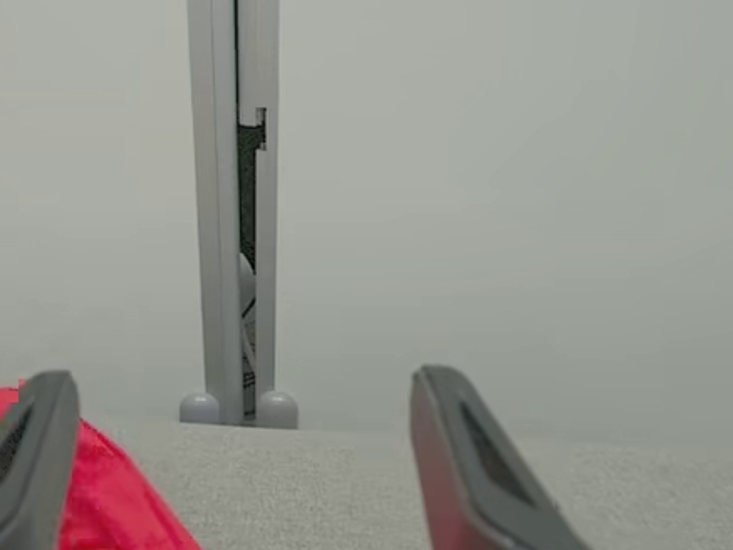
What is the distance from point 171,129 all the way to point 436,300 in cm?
26.8

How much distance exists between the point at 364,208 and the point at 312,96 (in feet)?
0.334

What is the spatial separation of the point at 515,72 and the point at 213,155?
0.245 metres

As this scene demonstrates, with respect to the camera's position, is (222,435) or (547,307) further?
(547,307)

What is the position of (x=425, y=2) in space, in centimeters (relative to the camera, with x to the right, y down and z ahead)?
(4.2, -20.7, 65.6)

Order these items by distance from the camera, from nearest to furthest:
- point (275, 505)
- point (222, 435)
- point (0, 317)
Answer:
point (275, 505) < point (222, 435) < point (0, 317)

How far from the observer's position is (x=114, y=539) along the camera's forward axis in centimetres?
32.4

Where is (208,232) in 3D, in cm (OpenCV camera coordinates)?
(-13.5, -3.7, 70.2)

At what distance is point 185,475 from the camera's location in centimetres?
40.9

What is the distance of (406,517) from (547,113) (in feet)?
1.309

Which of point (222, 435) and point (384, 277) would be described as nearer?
point (222, 435)

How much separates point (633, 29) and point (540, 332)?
0.825ft

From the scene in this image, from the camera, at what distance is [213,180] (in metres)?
0.688

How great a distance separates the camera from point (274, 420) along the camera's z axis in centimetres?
75.5

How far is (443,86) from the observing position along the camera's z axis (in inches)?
26.63

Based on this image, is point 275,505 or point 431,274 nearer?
point 275,505

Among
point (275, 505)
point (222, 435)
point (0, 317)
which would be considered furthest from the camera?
point (0, 317)

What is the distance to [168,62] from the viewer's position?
25.68 inches

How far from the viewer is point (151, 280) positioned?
0.709 m

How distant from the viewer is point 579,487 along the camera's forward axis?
0.433 metres

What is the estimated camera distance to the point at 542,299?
0.736 meters

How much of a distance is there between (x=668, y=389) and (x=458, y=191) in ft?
0.851

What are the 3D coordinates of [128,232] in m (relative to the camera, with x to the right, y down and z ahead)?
(-0.204, -0.037, 0.694)
